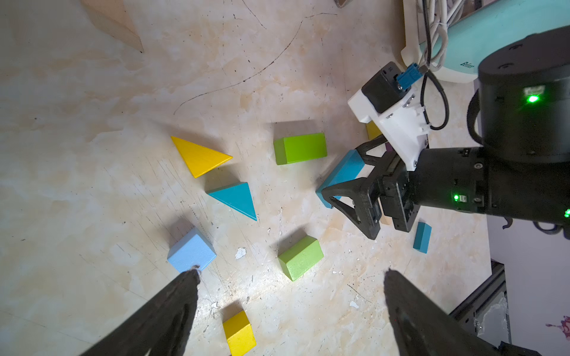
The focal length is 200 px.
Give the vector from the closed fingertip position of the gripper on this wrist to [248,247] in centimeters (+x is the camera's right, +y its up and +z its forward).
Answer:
(-4.6, -3.5, 13.9)

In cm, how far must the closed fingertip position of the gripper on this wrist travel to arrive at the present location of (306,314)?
21.9

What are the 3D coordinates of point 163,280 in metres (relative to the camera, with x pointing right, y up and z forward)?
(-0.120, -0.101, 0.194)

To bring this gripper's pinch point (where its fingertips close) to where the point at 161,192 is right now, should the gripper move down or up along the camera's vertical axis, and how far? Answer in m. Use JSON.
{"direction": "up", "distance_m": 0.031}

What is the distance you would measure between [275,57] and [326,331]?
361mm

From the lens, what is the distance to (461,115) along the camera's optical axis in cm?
49.8

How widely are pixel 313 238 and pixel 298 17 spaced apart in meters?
0.28

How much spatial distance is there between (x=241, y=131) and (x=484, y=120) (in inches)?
8.65

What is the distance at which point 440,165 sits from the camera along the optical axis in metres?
0.19

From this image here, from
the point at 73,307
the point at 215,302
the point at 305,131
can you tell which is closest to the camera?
the point at 73,307

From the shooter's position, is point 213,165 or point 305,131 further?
point 305,131

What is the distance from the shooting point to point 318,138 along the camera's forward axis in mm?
250

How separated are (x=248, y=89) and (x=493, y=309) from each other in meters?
0.80

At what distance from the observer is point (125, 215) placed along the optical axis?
7.17 inches

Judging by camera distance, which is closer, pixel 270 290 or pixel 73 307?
pixel 73 307

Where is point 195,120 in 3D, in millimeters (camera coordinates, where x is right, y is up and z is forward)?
(-97, 51, 213)

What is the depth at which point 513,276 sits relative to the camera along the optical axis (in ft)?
1.87

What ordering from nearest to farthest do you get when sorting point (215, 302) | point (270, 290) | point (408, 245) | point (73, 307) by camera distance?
point (73, 307)
point (215, 302)
point (270, 290)
point (408, 245)

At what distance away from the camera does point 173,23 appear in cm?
20.6

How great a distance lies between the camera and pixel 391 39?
1.232ft

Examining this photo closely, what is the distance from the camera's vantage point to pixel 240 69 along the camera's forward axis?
23.7cm

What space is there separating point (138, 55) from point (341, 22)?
0.945ft

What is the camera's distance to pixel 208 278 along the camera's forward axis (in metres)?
0.21

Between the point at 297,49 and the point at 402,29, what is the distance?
263 millimetres

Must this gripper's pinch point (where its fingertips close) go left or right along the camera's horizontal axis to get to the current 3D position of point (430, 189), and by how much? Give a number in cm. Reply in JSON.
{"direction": "right", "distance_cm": 13.9}

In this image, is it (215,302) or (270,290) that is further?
(270,290)

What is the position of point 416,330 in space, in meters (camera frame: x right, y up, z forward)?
(0.050, -0.057, 0.076)
